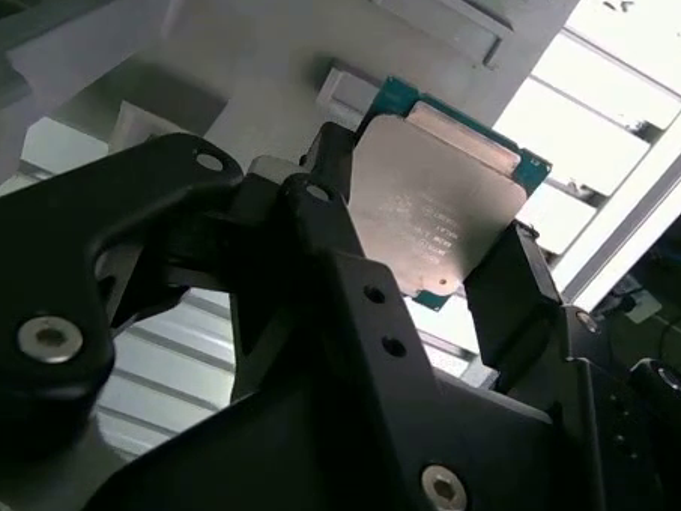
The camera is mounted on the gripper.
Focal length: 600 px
the spot at (618, 466) vs the spot at (641, 178) closest	spot at (618, 466)
spatial distance the spot at (399, 128) to the spot at (641, 178) (inches)	7.6
closer to camera (the spot at (399, 128) vs the spot at (272, 352))	spot at (272, 352)
range the spot at (316, 182) to the spot at (587, 260) (inches)	9.2
true distance the spot at (272, 352) to the spot at (618, 466) (inches)	2.0
the spot at (358, 328) distance from viewpoint (inches)	3.0
farther object (the spot at (316, 182) | the spot at (587, 260))	spot at (587, 260)
